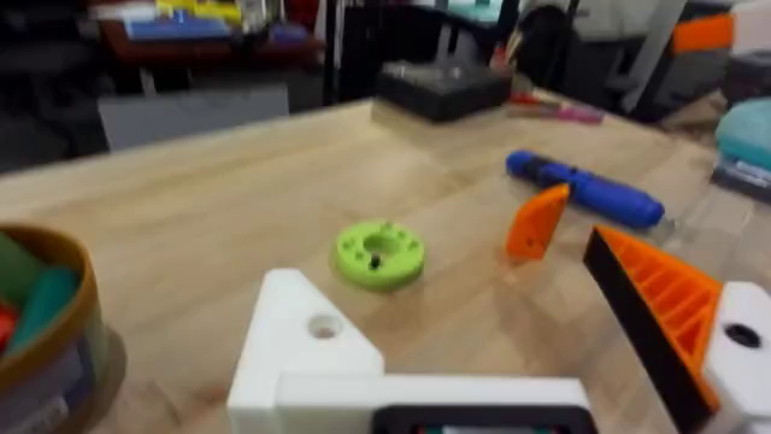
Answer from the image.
Prompt: Hey, how wide's the blue screwdriver, in centimetres? Leave out the unit.
Response: 4.2

